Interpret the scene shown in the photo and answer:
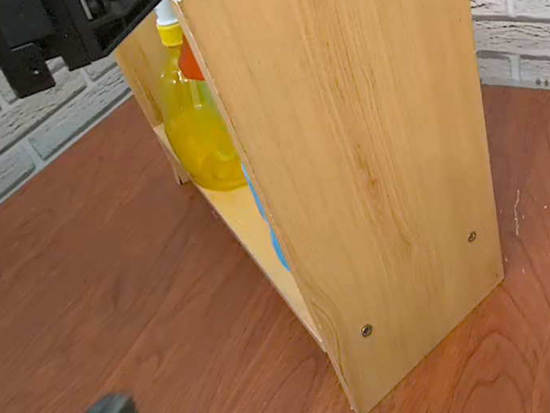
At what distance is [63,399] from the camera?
518mm

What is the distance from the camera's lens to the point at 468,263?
0.383 metres

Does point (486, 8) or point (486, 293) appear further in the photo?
point (486, 8)

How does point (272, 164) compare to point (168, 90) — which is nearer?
point (272, 164)

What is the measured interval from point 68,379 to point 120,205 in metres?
0.209

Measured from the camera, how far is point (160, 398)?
481 millimetres

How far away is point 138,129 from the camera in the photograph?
808mm

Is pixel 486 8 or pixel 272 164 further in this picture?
pixel 486 8

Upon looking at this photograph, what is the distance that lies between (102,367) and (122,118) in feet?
1.336

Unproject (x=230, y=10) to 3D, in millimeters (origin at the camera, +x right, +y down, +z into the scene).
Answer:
(-17, -75, 222)

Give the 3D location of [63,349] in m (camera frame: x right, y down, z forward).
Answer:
(-0.175, 0.111, 0.557)

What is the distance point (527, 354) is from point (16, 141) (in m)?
0.728

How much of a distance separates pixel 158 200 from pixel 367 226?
0.398m

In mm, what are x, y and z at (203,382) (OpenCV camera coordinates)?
(-49, 124, 476)

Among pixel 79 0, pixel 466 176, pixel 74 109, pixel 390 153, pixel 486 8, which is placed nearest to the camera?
pixel 79 0

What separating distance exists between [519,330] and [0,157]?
2.345 feet

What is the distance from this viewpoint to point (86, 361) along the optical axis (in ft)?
1.768

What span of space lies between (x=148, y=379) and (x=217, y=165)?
6.59 inches

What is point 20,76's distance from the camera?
23.5 centimetres

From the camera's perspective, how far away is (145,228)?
2.108 feet

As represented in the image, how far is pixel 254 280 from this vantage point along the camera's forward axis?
53.1 centimetres

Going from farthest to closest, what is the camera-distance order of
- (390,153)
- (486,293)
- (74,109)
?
(74,109) → (486,293) → (390,153)

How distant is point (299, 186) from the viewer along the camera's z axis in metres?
0.278
